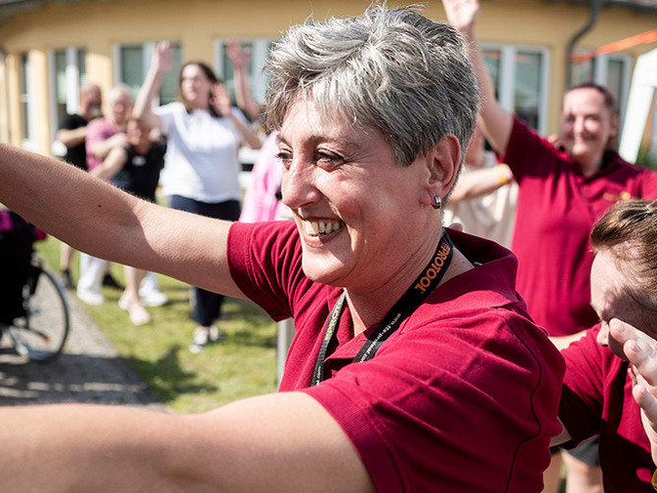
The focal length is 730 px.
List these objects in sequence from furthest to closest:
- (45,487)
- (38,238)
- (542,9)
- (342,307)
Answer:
(542,9), (38,238), (342,307), (45,487)

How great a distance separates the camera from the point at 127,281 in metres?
7.03

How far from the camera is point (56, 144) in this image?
16876 millimetres

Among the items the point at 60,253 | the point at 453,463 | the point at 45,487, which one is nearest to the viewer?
the point at 45,487

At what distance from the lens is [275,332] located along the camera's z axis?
676cm

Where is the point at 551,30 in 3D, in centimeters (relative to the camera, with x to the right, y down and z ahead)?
(453, -439, 1480)

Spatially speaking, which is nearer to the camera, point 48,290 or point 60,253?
point 48,290

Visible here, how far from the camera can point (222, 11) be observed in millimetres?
13779

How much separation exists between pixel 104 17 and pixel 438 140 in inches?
603

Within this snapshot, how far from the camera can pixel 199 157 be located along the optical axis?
629 cm

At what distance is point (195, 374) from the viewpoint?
557 cm

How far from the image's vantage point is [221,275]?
6.34ft

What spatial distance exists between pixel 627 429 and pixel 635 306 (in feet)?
0.99

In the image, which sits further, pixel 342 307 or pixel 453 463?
pixel 342 307

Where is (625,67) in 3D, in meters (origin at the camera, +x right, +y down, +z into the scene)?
(6.80, -4.09, 16.61)

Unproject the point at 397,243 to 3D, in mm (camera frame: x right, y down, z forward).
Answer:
(138, -6, 1454)

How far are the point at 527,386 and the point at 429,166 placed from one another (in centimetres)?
46

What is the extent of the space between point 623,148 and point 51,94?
601 inches

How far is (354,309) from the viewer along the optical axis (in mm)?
1602

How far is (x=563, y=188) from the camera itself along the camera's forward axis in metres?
3.43

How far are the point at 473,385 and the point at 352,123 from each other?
0.52 m

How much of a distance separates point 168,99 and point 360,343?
569 inches

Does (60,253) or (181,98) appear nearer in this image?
(181,98)
